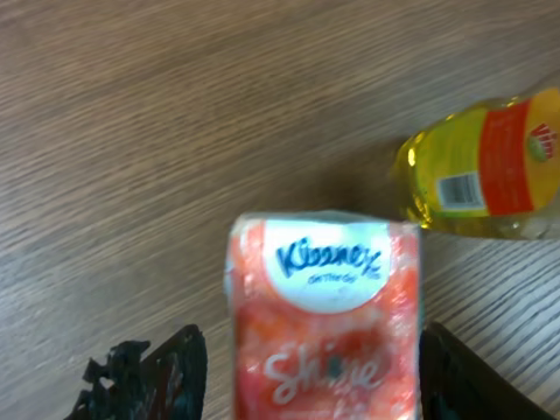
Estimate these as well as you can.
vertical offset of the yellow bottle from the tool axis in the gripper's own frame? (Unit: centimetres) up by 3.3
how much further forward from the gripper tips to the yellow bottle
(Unit: centimetres) 4.4
Exercise: find the lateral displacement from the fingertips to the yellow bottle. (Unit: centimetres) right by 7.7
